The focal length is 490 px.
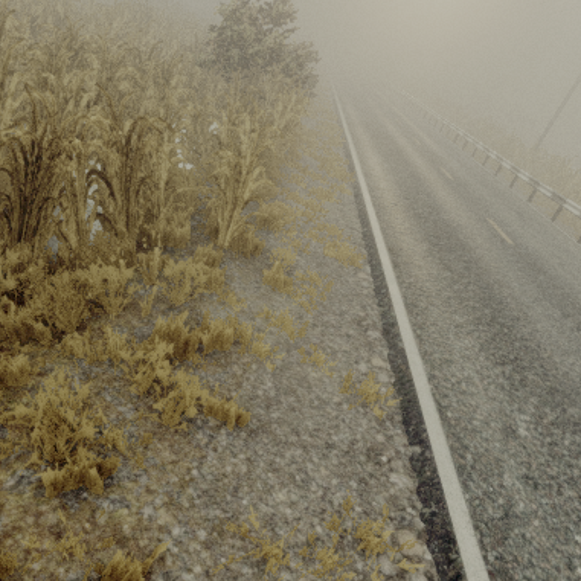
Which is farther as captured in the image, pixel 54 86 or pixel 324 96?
pixel 324 96

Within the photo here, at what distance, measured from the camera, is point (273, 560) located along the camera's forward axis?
3.12 meters

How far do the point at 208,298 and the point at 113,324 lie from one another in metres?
1.28

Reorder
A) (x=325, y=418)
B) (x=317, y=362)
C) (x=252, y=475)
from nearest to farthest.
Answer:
(x=252, y=475), (x=325, y=418), (x=317, y=362)

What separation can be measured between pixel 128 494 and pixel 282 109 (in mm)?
9996

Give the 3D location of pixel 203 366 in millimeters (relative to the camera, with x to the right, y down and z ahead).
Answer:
(-836, 724, 4577)

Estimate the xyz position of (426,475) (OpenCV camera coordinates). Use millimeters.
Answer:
(1176, 1621, 4375)

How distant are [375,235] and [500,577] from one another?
663cm

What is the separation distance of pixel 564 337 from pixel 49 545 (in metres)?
7.68

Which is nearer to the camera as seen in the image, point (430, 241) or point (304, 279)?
point (304, 279)

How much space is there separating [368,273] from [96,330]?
4681 mm

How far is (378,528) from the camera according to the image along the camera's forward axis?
3.50 meters

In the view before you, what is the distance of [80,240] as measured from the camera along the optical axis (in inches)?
224

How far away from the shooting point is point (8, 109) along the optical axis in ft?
19.2

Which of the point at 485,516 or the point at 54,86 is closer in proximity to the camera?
the point at 485,516

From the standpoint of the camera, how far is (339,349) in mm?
5799

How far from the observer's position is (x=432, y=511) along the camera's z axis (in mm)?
4048

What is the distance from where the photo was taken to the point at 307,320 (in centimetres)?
597

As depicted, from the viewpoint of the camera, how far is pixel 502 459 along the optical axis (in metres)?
4.78

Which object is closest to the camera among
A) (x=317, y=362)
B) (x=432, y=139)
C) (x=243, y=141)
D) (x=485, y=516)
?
(x=485, y=516)

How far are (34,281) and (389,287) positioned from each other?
4.95 meters

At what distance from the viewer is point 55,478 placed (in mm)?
2998
